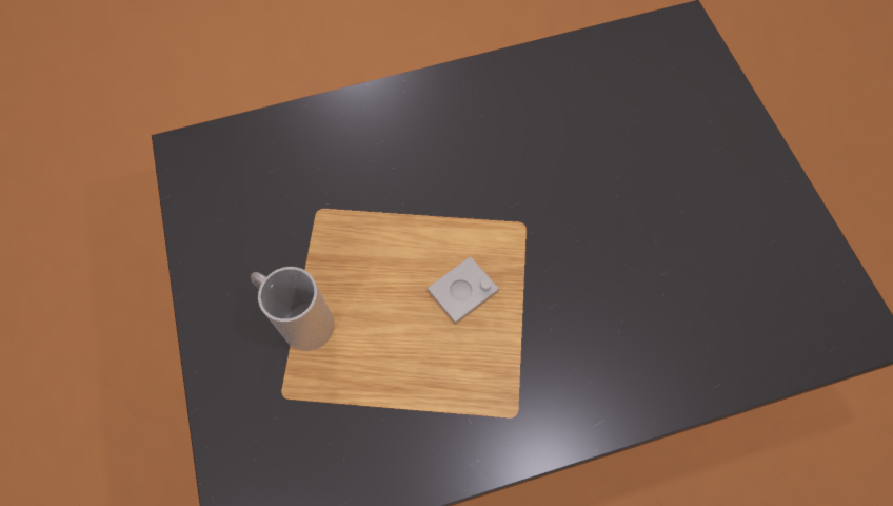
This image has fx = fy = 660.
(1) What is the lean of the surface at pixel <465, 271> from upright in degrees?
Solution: 90
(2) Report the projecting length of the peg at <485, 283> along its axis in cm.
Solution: 1.2
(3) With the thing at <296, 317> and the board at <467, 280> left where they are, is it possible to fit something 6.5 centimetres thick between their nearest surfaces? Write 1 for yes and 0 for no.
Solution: 1
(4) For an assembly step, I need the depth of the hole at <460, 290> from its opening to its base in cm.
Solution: 0.6
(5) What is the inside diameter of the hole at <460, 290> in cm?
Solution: 2.9
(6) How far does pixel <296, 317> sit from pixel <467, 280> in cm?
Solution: 23.0
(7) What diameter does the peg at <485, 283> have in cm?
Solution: 1.2
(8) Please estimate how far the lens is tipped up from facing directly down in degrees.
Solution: 25
